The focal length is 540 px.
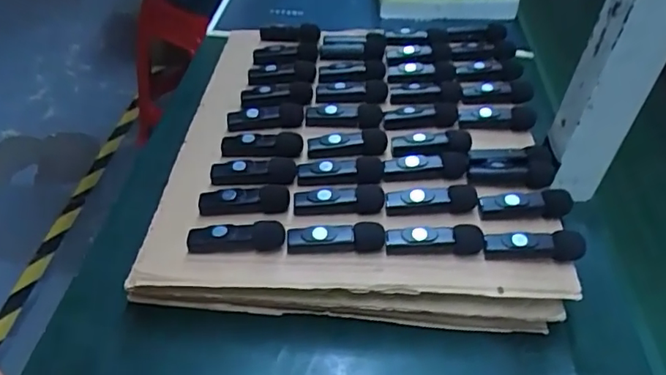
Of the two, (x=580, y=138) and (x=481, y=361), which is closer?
(x=481, y=361)

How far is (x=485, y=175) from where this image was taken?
0.406 m

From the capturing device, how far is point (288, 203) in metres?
0.392

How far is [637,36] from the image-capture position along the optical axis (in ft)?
1.145

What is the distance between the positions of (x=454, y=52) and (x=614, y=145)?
0.605 feet

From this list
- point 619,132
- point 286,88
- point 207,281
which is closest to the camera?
point 207,281

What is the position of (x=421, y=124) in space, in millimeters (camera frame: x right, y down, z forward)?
(74, -52, 448)

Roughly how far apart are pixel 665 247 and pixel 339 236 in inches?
12.03

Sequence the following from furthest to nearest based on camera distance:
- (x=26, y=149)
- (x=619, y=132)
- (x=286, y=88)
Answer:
1. (x=26, y=149)
2. (x=286, y=88)
3. (x=619, y=132)

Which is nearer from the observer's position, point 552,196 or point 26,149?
point 552,196

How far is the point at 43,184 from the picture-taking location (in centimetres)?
143.1

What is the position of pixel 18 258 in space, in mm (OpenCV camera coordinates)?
(-751, 169, 1279)

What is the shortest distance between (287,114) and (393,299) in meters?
0.191

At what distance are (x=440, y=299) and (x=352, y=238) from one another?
0.070m

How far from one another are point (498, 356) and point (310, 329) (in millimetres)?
128

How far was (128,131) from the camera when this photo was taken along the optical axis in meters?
1.691

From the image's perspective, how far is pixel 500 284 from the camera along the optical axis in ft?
1.143

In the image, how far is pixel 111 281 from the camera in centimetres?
38.5

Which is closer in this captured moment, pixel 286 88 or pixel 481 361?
pixel 481 361

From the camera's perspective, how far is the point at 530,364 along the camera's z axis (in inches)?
13.74

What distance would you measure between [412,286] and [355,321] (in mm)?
56

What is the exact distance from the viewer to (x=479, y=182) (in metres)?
0.407

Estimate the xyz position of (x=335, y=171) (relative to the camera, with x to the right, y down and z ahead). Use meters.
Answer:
(0.002, -0.012, 0.405)
